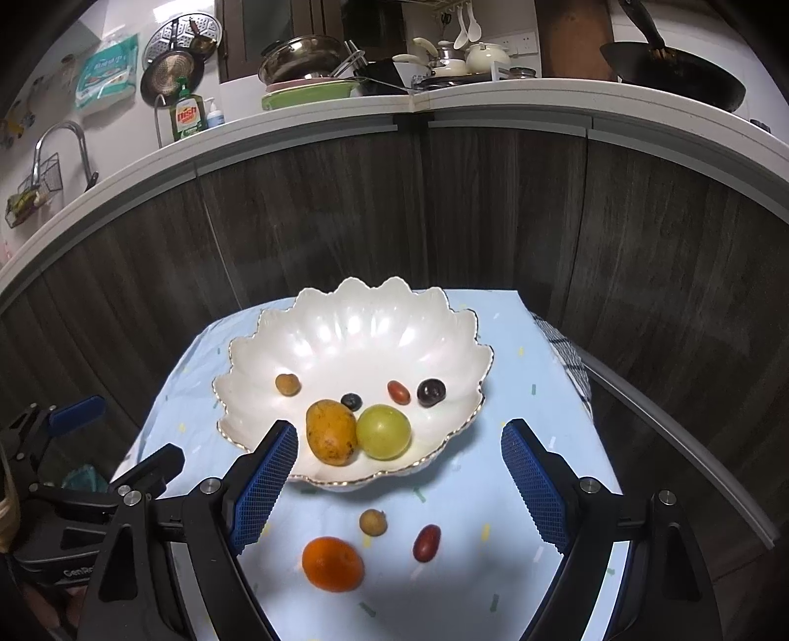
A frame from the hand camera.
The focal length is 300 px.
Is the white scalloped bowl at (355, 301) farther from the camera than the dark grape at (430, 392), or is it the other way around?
the white scalloped bowl
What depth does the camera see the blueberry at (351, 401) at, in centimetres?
30.8 cm
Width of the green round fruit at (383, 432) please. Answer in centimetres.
4.8 cm
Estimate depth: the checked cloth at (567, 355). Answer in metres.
0.345 m
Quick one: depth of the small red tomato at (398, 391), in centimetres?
31.0 cm
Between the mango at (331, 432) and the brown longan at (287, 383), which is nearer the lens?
the mango
